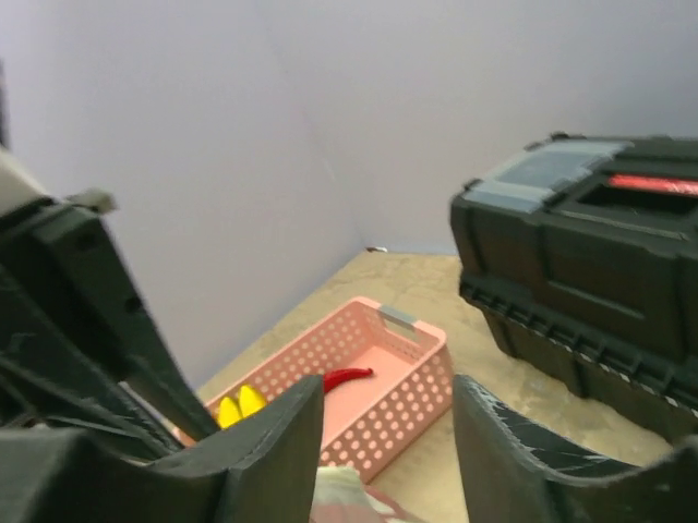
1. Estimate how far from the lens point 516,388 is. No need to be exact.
I'd say 51 centimetres.
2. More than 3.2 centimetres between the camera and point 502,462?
Yep
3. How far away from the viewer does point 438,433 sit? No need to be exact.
Point 438,433 sits about 51 centimetres away.
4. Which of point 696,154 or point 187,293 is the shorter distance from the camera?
Point 696,154 is in front.
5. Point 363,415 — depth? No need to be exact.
46 centimetres from the camera.
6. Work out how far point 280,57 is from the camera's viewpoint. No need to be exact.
The depth is 91 centimetres.
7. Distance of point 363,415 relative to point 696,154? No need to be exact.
About 37 centimetres apart.
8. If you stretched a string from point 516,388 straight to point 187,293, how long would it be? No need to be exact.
~57 centimetres
